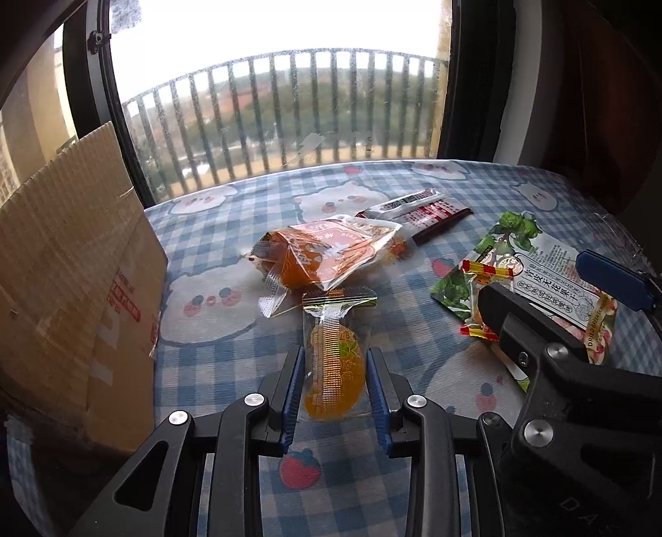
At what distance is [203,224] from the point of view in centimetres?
25.0

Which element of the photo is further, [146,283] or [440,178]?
[440,178]

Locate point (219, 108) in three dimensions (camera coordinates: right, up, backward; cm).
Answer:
(-22.6, 35.4, -36.8)

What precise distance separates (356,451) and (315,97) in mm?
553

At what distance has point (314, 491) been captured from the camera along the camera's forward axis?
0.333ft

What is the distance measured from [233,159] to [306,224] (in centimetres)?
40.3

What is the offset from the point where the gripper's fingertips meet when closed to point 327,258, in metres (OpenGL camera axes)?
(-0.004, 0.054, -0.030)

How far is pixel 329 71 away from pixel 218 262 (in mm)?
439

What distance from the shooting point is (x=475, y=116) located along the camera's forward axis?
41.6 cm

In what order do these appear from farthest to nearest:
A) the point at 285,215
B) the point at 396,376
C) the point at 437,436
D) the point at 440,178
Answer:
the point at 440,178 → the point at 285,215 → the point at 396,376 → the point at 437,436

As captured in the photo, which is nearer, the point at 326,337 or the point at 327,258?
the point at 326,337

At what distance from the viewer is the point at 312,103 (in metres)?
0.412

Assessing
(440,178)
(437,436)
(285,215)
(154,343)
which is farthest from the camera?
(440,178)

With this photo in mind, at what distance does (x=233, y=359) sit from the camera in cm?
15.2

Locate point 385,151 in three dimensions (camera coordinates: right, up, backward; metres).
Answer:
(0.121, 0.322, -0.531)

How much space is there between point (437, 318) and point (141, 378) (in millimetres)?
206

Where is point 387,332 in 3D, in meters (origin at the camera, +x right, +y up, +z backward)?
(0.035, -0.029, -0.163)

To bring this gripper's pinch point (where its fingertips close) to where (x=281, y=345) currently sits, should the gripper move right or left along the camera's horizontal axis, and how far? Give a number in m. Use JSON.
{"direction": "left", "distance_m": 0.034}

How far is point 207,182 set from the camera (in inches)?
19.14

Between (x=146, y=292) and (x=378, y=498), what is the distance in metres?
0.206

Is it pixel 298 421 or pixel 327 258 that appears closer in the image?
pixel 298 421

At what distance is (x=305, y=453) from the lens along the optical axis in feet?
0.379

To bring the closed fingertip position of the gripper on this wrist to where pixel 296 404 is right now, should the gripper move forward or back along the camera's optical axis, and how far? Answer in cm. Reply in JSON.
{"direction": "back", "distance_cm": 4.2}

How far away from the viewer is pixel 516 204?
277 millimetres

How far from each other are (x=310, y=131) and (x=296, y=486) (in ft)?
1.852

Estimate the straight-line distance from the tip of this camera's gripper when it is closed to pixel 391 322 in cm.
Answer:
5.5

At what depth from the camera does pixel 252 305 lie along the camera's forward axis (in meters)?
0.180
